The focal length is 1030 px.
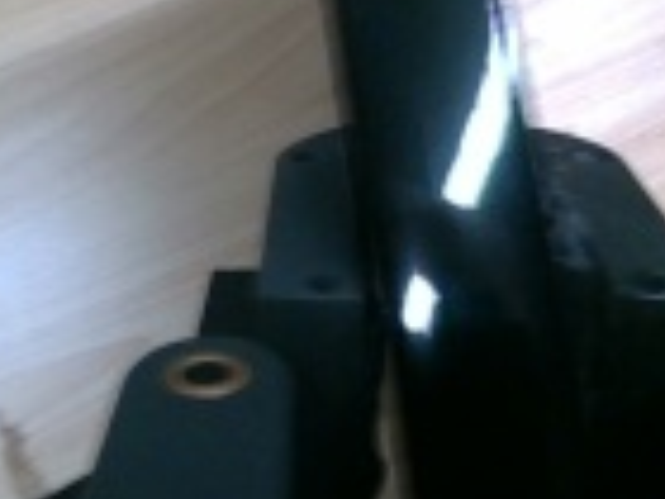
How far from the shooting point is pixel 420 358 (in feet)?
0.279

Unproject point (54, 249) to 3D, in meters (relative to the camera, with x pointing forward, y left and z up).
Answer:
(0.345, 0.093, 0.000)

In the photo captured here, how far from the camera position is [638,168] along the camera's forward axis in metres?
0.396

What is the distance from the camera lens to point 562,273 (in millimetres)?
86

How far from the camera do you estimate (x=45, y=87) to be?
13.92 inches

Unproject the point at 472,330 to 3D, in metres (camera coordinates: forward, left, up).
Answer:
(0.085, -0.011, -0.007)

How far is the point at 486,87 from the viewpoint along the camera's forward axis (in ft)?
0.292

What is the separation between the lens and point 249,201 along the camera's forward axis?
1.186 feet

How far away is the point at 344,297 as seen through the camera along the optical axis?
3.24 inches

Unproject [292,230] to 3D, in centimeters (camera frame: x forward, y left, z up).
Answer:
(9.2, 0.4, 0.2)

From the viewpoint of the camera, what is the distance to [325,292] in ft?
0.273

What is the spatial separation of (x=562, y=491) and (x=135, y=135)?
29.5 centimetres

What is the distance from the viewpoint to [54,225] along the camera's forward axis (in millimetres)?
346

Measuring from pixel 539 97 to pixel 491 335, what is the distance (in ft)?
1.054
